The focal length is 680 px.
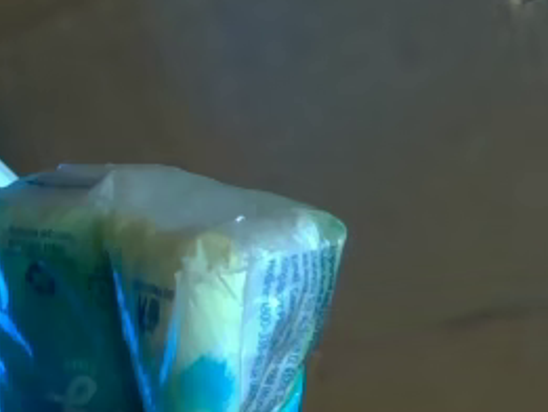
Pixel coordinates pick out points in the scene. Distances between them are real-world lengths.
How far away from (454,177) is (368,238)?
0.03 m

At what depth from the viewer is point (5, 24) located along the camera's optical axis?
0.682 feet

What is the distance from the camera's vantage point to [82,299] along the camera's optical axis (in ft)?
0.29

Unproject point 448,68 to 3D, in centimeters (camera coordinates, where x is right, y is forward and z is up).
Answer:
(4.8, 19.3, 3.8)

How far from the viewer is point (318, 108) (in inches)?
8.05

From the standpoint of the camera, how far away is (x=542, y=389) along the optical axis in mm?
239

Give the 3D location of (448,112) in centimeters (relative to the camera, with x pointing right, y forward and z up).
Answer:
(4.9, 19.8, 2.7)

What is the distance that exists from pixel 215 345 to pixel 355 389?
7.46 inches

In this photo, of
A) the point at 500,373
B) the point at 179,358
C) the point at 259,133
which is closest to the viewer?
the point at 179,358

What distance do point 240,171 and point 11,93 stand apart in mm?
80

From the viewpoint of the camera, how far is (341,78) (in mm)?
199

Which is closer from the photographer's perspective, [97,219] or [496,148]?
[97,219]

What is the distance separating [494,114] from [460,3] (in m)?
0.03

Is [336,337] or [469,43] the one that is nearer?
[469,43]

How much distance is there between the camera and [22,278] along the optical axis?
0.294 ft

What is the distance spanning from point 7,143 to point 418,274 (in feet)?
0.48

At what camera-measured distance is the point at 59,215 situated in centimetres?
8.7

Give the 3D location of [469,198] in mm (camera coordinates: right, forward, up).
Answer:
(58, 210, 2)

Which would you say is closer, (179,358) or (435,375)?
(179,358)

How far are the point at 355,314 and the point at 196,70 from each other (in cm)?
9.9

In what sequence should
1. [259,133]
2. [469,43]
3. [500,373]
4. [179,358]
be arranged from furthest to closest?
[500,373] → [259,133] → [469,43] → [179,358]

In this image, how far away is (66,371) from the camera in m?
0.09

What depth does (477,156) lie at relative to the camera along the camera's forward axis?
0.20m
